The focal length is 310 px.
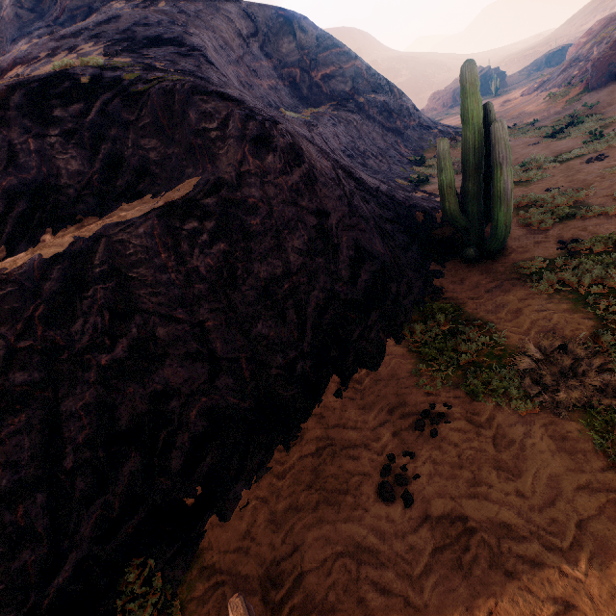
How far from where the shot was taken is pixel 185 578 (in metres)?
3.57

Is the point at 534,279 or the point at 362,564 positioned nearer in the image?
the point at 362,564

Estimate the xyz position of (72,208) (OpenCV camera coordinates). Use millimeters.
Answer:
(-4358, -1845, 5703)

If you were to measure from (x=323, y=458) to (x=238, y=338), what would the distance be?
2.30 m

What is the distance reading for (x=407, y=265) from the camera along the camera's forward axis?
7.24 m

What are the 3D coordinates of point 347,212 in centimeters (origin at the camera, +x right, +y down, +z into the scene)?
(87, -208, 670)

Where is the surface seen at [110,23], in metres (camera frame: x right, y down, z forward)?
(-8.16, -11.73, 12.70)

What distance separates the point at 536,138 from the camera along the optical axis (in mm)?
16734

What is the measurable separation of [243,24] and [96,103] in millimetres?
16286

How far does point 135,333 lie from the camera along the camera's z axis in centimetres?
444

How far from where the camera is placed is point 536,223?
27.2 feet

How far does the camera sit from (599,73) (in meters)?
20.0

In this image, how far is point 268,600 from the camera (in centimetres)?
314

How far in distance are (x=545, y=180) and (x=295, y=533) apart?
1347cm

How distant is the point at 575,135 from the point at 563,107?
9404 millimetres

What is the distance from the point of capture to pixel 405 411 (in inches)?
180

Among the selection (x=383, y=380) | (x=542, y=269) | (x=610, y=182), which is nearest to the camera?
(x=383, y=380)

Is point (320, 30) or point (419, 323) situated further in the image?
point (320, 30)

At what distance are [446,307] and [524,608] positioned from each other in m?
4.54

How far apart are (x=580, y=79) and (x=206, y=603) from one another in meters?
35.8

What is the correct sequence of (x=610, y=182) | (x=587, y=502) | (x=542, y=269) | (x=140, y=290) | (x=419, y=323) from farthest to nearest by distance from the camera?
(x=610, y=182) → (x=542, y=269) → (x=419, y=323) → (x=140, y=290) → (x=587, y=502)

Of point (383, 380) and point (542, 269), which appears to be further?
point (542, 269)

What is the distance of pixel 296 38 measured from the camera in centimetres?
1995
